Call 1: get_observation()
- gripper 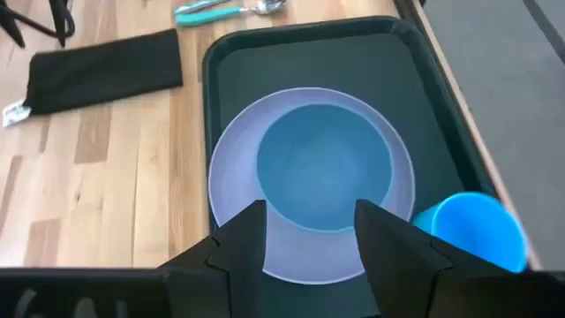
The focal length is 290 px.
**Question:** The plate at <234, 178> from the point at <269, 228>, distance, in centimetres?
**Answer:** 7.9 centimeters

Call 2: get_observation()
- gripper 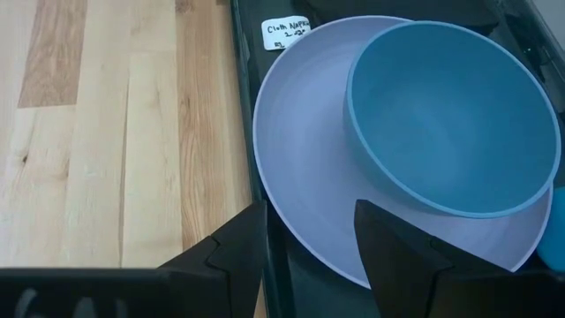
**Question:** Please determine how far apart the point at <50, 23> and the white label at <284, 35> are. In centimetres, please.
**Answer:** 23.3 centimeters

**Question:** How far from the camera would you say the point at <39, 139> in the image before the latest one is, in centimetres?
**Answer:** 41.3 centimeters

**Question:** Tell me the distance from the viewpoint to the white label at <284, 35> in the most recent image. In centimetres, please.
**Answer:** 29.9 centimeters

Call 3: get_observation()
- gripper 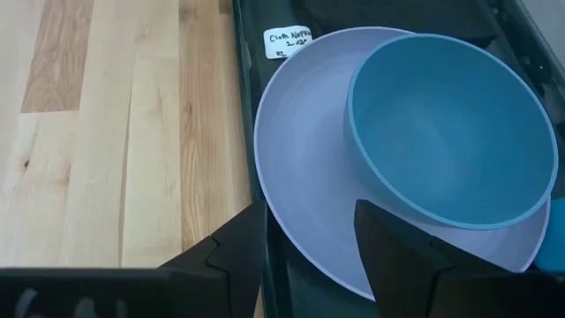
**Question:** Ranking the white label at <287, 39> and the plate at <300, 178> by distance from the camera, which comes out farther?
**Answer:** the white label

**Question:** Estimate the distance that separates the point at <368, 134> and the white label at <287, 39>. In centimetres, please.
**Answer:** 13.7 centimeters

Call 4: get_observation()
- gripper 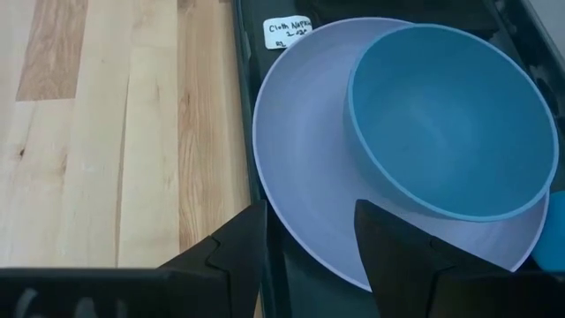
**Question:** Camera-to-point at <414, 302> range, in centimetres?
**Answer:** 6.7 centimeters

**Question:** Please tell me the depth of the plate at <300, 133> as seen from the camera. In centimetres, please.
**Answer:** 25.4 centimeters

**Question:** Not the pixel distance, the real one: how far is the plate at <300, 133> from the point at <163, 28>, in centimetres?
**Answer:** 17.9 centimeters

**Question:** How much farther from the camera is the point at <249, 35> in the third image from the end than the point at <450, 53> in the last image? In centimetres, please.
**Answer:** 6.3 centimeters

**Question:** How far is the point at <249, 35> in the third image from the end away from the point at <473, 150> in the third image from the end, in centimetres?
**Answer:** 23.5 centimeters

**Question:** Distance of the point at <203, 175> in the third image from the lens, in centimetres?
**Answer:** 24.5 centimeters

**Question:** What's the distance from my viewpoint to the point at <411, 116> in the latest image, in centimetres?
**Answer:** 26.1 centimeters

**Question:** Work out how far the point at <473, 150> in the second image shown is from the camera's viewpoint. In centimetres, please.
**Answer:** 23.5 centimeters

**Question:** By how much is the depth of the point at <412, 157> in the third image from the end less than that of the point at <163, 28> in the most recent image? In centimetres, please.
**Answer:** 4.0 centimeters

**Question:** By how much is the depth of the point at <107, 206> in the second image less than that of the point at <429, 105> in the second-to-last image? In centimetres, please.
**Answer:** 3.5 centimeters

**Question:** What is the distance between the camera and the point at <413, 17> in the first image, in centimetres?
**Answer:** 48.3 centimeters

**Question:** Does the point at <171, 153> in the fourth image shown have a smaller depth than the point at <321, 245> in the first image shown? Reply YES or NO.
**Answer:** YES

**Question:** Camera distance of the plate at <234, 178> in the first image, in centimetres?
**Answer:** 37.3 centimeters

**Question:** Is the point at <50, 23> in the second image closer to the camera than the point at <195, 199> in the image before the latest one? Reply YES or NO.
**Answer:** NO

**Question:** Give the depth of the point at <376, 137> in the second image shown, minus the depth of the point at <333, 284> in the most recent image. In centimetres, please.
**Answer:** 3.4 centimeters

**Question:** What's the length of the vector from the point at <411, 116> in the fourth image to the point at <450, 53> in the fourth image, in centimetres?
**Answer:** 5.9 centimeters

